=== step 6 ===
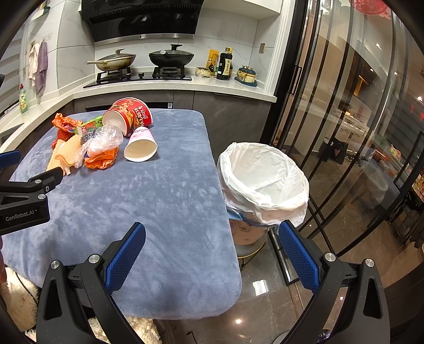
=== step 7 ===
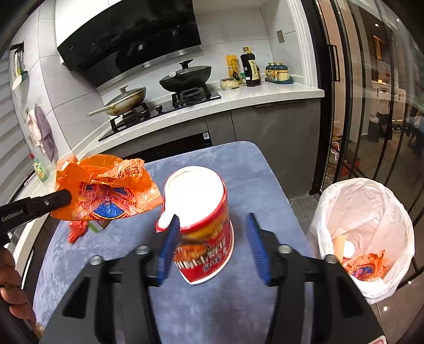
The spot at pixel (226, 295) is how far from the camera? 175 mm
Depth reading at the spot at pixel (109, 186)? 177 mm
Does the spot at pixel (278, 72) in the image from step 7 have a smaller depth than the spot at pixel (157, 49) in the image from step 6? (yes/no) yes
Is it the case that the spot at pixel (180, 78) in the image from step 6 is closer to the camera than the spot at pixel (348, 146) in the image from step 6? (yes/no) no
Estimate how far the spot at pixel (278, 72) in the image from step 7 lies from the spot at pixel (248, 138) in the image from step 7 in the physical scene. 503 mm
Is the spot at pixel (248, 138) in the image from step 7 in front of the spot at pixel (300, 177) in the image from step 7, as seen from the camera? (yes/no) yes
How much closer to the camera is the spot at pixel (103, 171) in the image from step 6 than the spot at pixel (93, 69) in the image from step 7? 457 mm
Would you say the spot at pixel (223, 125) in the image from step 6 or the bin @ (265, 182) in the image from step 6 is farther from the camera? the spot at pixel (223, 125) in the image from step 6
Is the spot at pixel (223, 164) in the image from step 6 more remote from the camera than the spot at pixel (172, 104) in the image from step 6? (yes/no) no
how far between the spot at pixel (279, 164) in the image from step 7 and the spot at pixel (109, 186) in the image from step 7 890 mm
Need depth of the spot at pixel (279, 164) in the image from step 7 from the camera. 896 mm
